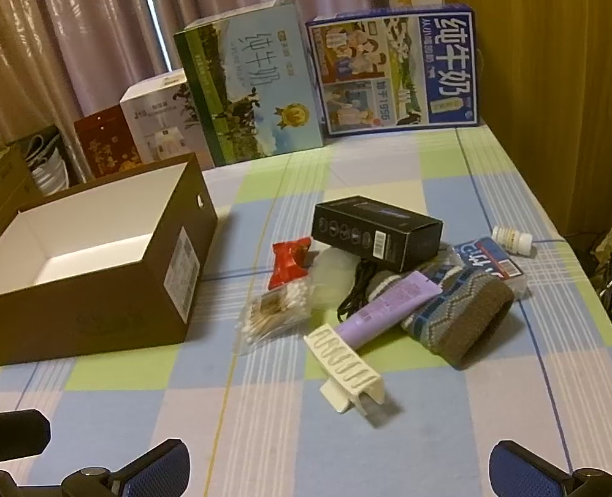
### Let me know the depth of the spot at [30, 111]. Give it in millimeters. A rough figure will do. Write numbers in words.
one thousand six hundred ninety-three millimetres

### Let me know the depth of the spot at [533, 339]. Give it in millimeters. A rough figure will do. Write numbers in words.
three hundred ninety-six millimetres

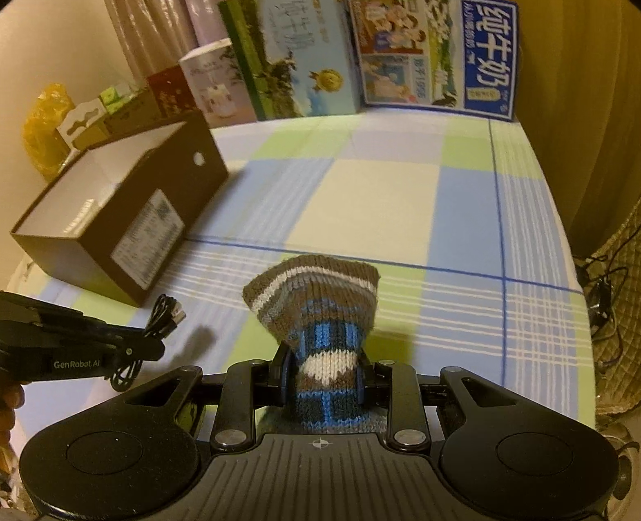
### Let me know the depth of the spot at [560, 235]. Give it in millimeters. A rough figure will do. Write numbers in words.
two hundred sixty-two millimetres

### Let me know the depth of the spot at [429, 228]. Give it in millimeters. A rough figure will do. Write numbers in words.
three hundred four millimetres

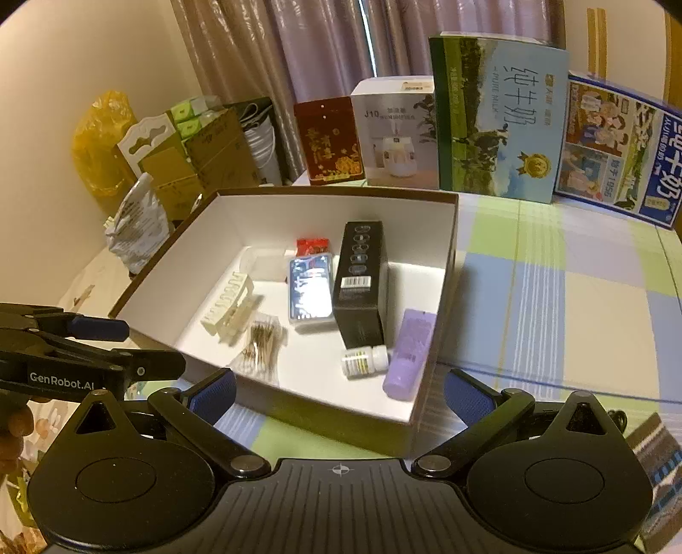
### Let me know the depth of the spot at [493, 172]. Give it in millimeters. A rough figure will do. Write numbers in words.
four hundred fifty-two millimetres

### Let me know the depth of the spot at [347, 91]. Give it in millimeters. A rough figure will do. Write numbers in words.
one thousand two hundred eighty-four millimetres

